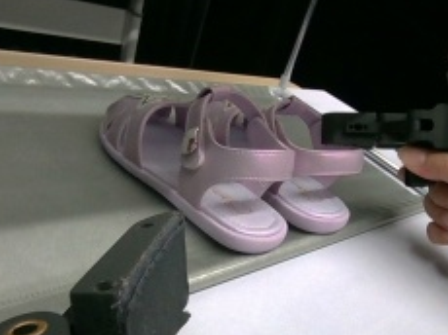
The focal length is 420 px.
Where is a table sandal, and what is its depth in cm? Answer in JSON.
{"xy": [209, 172], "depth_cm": 23.8}
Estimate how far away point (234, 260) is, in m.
0.246
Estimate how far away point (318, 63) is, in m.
1.598
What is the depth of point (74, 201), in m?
0.244
